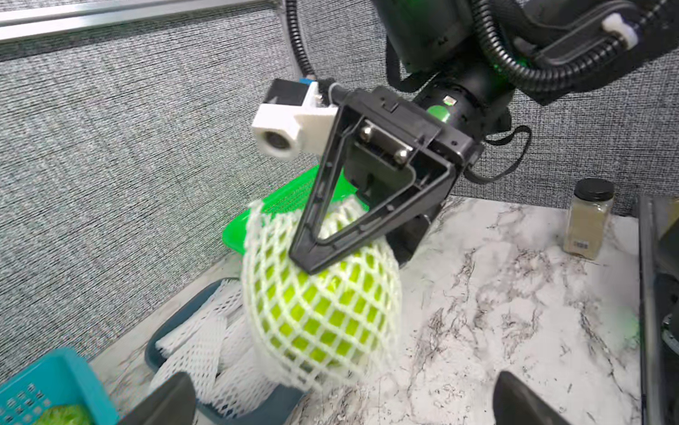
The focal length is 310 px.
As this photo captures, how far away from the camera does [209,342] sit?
382mm

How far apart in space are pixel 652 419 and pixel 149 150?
784 mm

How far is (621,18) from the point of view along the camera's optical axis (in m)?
0.167

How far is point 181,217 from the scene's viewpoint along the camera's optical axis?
654mm

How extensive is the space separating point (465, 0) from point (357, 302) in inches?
7.02

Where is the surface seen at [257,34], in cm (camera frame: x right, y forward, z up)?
(-19.8, 73.7, 40.4)

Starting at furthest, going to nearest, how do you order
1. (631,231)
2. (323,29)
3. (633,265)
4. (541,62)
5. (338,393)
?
(323,29) → (631,231) → (633,265) → (338,393) → (541,62)

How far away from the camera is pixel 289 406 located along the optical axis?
355mm

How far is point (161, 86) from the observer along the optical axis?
588mm

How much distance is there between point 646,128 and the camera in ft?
1.655

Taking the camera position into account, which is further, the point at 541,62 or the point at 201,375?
the point at 201,375

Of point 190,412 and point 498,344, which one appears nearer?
point 190,412

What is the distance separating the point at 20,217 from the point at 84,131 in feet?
0.506

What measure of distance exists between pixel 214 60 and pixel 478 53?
623mm

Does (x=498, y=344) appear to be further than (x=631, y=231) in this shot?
No

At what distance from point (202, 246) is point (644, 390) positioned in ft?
2.427

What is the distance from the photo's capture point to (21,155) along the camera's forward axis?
0.451 m

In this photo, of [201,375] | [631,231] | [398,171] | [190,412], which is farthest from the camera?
[631,231]

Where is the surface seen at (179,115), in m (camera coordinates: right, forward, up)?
(-0.329, 0.622, 0.185)

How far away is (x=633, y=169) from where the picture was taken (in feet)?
1.772

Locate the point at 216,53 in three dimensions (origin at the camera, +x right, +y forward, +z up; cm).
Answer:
(-26.9, 66.5, 32.5)

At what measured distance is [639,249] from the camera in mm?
450

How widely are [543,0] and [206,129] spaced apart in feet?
2.101
